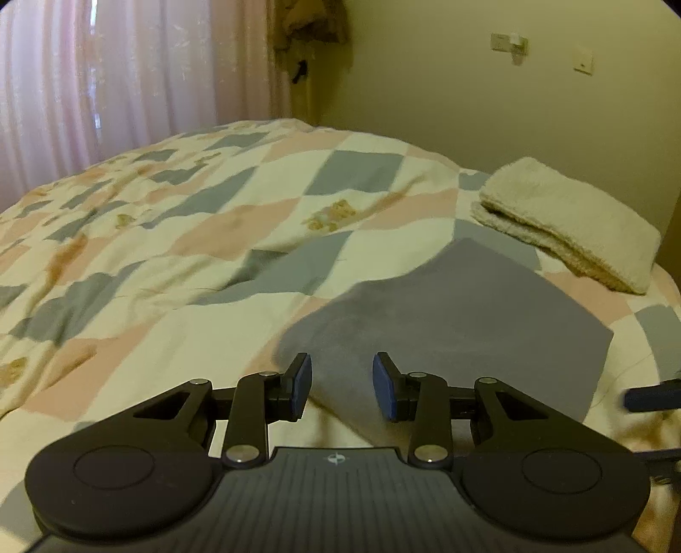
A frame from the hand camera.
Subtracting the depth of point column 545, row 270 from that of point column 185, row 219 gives 10.1cm.
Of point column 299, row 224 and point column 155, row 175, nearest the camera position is point column 299, row 224.
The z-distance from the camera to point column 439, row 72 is 126.7cm.
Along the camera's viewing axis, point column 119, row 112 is 114.7cm out.
